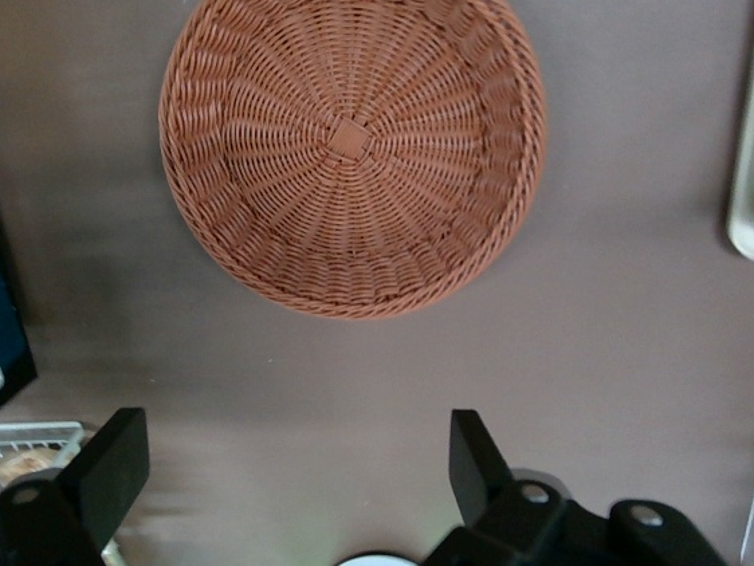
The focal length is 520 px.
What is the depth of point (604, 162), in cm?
43.5
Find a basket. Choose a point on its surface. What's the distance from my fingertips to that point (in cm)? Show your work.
Where the fingertips would meet: pixel (303, 417), depth ≈ 16.3 cm
Basket: pixel (352, 106), depth ≈ 42.9 cm
Ahead = object depth - fingertip depth = 42.9 - 16.3 = 26.6 cm
Right of the fingertips ≈ 2.1 cm
Down from the fingertips ≈ -17.1 cm
Straight-line distance = √(ahead² + right² + down²) = √(26.6² + 2.1² + (-17.1)²) = 31.7 cm
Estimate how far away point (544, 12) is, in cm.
39.8
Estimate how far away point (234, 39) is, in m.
0.405
